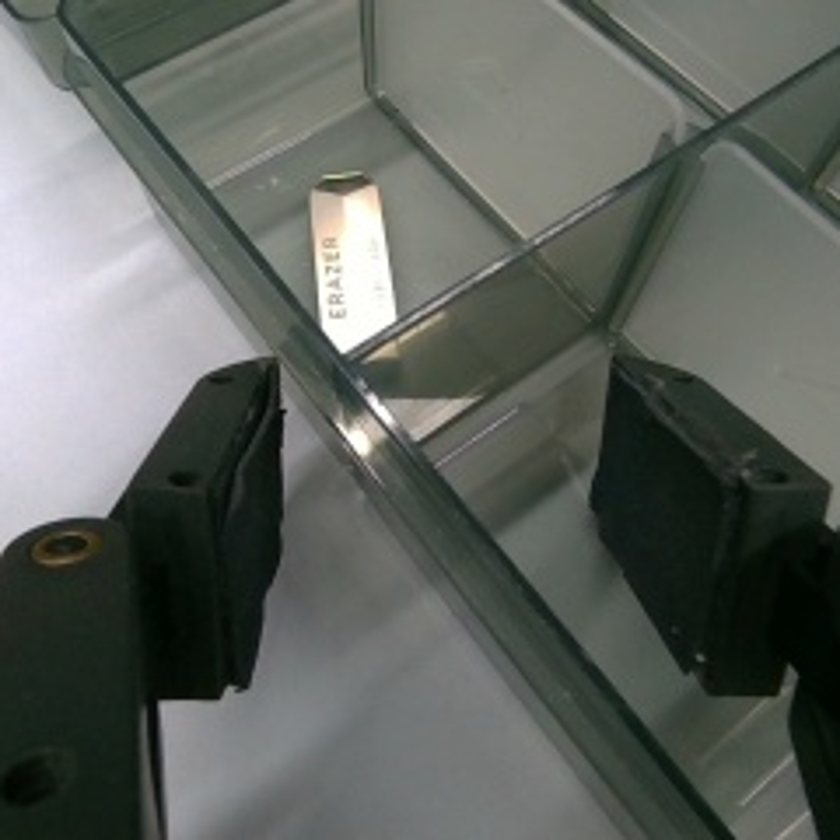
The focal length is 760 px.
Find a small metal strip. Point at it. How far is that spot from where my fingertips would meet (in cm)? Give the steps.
Where the fingertips would meet: at (462, 433), depth ≈ 11.2 cm
Small metal strip: at (351, 264), depth ≈ 12.0 cm
Ahead = object depth − fingertip depth = 12.0 − 11.2 = 0.8 cm
Right of the fingertips ≈ -1.7 cm
Down from the fingertips ≈ -2.7 cm
Total distance = √(ahead² + right² + down²) = √(0.8² + (-1.7)² + (-2.7)²) = 3.3 cm
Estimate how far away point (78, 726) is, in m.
0.04
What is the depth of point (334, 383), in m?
0.08
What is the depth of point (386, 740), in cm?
9.8
